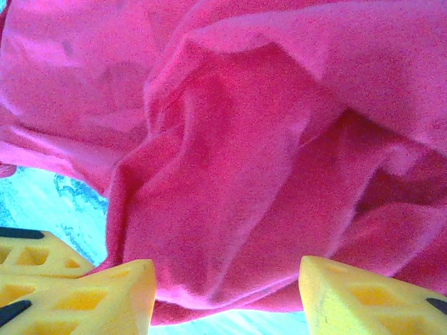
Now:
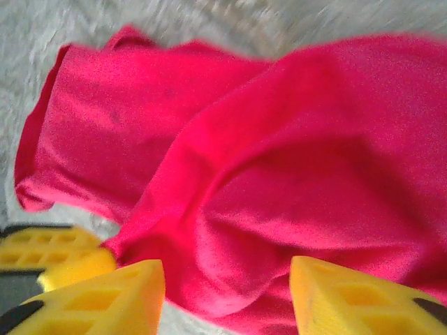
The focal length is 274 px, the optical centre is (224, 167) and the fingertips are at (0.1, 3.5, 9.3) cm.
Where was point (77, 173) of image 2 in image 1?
[34, 123]
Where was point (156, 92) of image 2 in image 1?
[108, 7]
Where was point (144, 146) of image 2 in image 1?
[103, 79]
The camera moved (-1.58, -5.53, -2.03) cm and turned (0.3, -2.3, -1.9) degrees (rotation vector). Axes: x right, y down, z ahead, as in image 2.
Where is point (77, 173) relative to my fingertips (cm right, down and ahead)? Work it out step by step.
Match in image 1: (34, 123)
Lens distortion: small
With the camera's turn undone = (34, 123) rotated by (-0.3, 2.3, 1.9) degrees = (51, 120)
Shift in y = 120 - 173 = -53 px
Pixels from centre = 120 - 167 = -47 px
Depth = (focal length * move down - pixels from centre * move ahead) / shift = (274 * (-5.53) - (-47) * (-2.03)) / (-53) = (-1515.22 - 95.41) / (-53) = -1610.63 / (-53) = 30.4 cm
Right of the camera = (x - centre x) * depth / focal length = (77 - 224) * 30.4 / 274 = -16.3 cm
Down from the camera = (y - centre y) * depth / focal length = (173 - 167) * 30.4 / 274 = 0.7 cm
Offset = (right, down, depth) - fingertips = (-16.3, 0.7, 30.4) - (0.1, 3.5, 9.3) = (-16.4, -2.8, 21.1) cm
If I closed now, would that point be between the fingertips? no
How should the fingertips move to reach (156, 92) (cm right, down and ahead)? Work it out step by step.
Match in image 1: (108, 7)
Lens distortion: small
With the camera's turn undone = (108, 7) rotated by (-0.3, 2.3, 1.9) degrees = (126, 8)
Shift in y = 8 - 92 = -84 px
Pixels from centre = 8 - 167 = -159 px
Depth = (focal length * move down - pixels from centre * move ahead) / shift = (274 * (-5.53) - (-159) * (-2.03)) / (-84) = (-1515.22 - 322.77) / (-84) = -1837.99 / (-84) = 21.9 cm
Right of the camera = (x - centre x) * depth / focal length = (156 - 224) * 21.9 / 274 = -5.4 cm
Down from the camera = (y - centre y) * depth / focal length = (92 - 167) * 21.9 / 274 = -6.0 cm
Offset = (right, down, depth) - fingertips = (-5.4, -6.0, 21.9) - (0.1, 3.5, 9.3) = (-5.5, -9.5, 12.6) cm
If I closed now, would that point be between the fingertips? no
